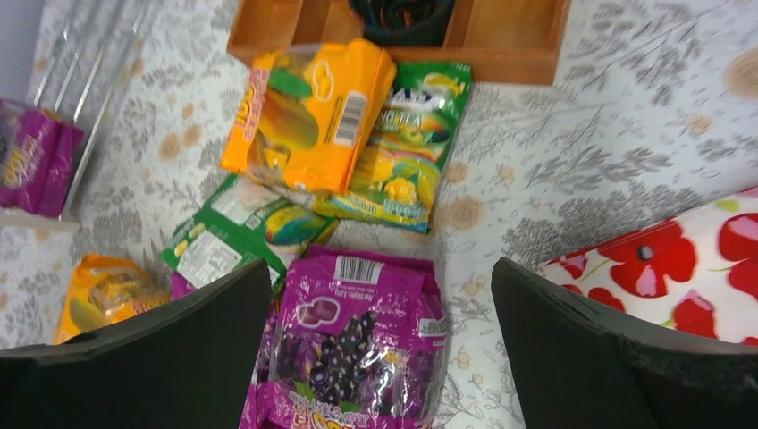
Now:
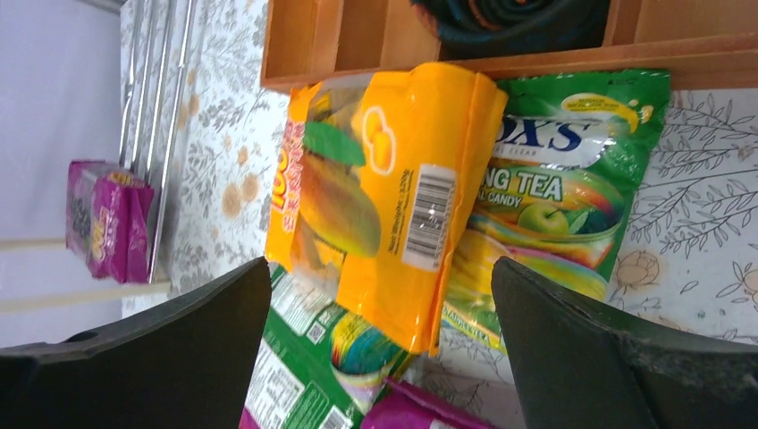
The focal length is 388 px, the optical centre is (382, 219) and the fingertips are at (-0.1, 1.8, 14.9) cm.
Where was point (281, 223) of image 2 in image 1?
[242, 135]
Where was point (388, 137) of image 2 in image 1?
[329, 79]
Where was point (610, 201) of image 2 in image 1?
[444, 128]
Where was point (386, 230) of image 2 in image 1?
[323, 131]
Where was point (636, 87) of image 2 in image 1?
[457, 71]
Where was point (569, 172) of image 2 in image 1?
[425, 112]
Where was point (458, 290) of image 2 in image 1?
[358, 182]
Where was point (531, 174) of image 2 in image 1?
[406, 112]
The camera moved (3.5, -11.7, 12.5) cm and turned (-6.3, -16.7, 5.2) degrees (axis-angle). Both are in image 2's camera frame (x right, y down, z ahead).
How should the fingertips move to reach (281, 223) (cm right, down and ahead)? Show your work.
In image 1: (242, 135)
Lens distortion: small
Corrected for the turn = (242, 135) rotated by (6.3, 16.7, -5.2) degrees = (350, 103)
Shift in y = 103 - 223 = -120 px
Pixels from centre = 103 - 219 = -116 px
Depth = (focal length × move down - pixels from centre × move ahead) / shift = (388 × (-11.7) - (-116) × 12.5) / (-120) = (-4539.6 - (-1450)) / (-120) = -3089.6 / (-120) = 25.7 cm
Right of the camera = (x - centre x) × depth / focal length = (281 - 382) × 25.7 / 388 = -6.7 cm
Down from the camera = (y - centre y) × depth / focal length = (223 - 219) × 25.7 / 388 = 0.3 cm
Offset = (right, down, depth) - fingertips = (-6.7, 0.3, 25.7) - (-0.1, 1.8, 14.9) = (-6.6, -1.5, 10.8) cm
If I closed now, would that point be between the fingertips? no
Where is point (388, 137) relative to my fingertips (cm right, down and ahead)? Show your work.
In image 1: (329, 79)
Lens distortion: small
Corrected for the turn = (329, 79) rotated by (6.3, 16.7, -5.2) degrees = (428, 29)
Shift in y = 29 - 137 = -108 px
Pixels from centre = 29 - 219 = -190 px
Depth = (focal length × move down - pixels from centre × move ahead) / shift = (388 × (-11.7) - (-190) × 12.5) / (-108) = (-4539.6 - (-2375)) / (-108) = -2164.6 / (-108) = 20.0 cm
Right of the camera = (x - centre x) × depth / focal length = (388 - 382) × 20.0 / 388 = 0.3 cm
Down from the camera = (y - centre y) × depth / focal length = (137 - 219) × 20.0 / 388 = -4.2 cm
Offset = (right, down, depth) - fingertips = (0.3, -4.2, 20.0) - (-0.1, 1.8, 14.9) = (0.4, -6.0, 5.1) cm
If I closed now, would that point be between the fingertips? no
